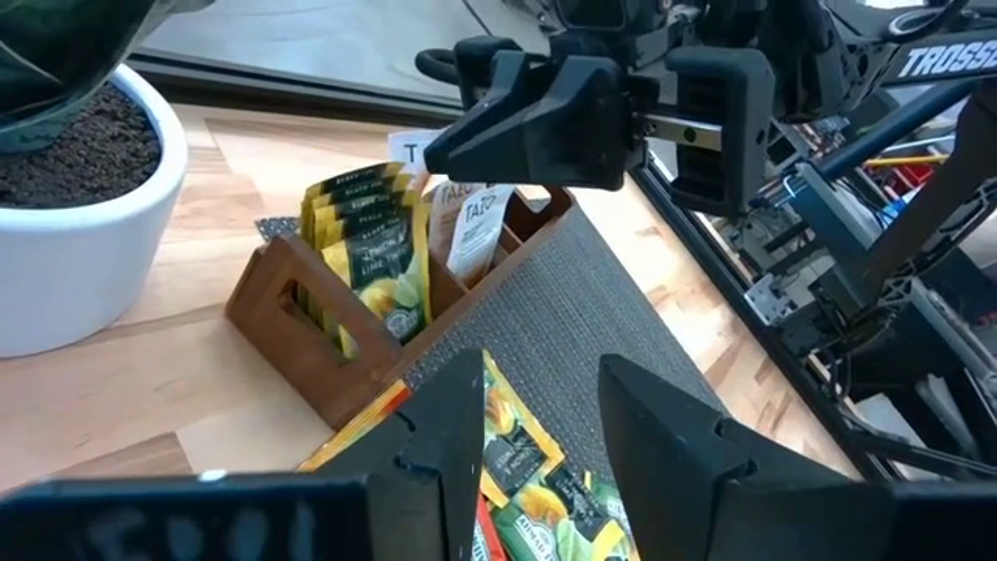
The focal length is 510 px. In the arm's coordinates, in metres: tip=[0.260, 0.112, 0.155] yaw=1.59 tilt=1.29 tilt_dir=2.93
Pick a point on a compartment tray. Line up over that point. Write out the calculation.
Compartment tray: pixel (310, 337)
Going straight down, the gripper lands: below the picture
Offset right in the picture ≈ -0.028 m
Offset up in the picture ≈ 0.077 m
Picture right, in the arm's axes = (cos(yaw), sin(yaw)) = (cos(1.59), sin(1.59)) = (-0.019, 1.000)
Picture up, in the arm's axes = (-sin(yaw), cos(yaw)) = (-1.000, -0.019)
Move = offset right · picture right + offset up · picture up = -0.028 · (-0.019, 1.000) + 0.077 · (-1.000, -0.019) = (-0.076, -0.029) m
Goal = tip + move = (0.260, 0.112) + (-0.076, -0.029) = (0.184, 0.083) m
Length of the move = √((-0.076)² + (-0.029)²) = 0.081 m
Already lined up (within 0.02 m)? 0.081 ≥ 0.02, so no
